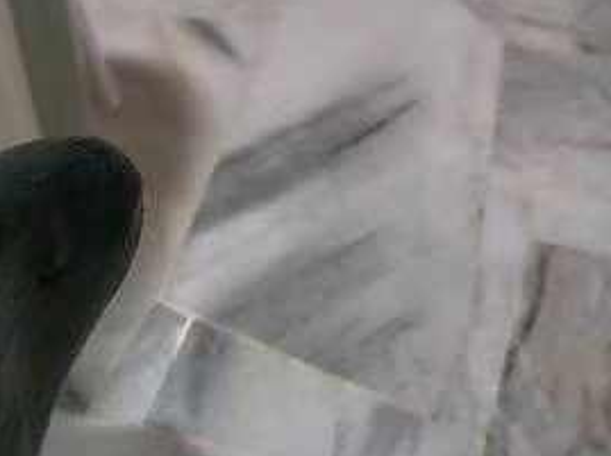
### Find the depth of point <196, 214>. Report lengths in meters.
approx. 1.03m

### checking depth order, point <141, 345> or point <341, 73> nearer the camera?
point <141, 345>

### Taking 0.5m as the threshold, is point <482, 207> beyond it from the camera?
yes

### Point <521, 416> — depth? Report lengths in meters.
approx. 0.91m

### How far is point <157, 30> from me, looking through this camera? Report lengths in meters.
approx. 1.22m

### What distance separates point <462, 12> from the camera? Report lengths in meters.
approx. 1.29m

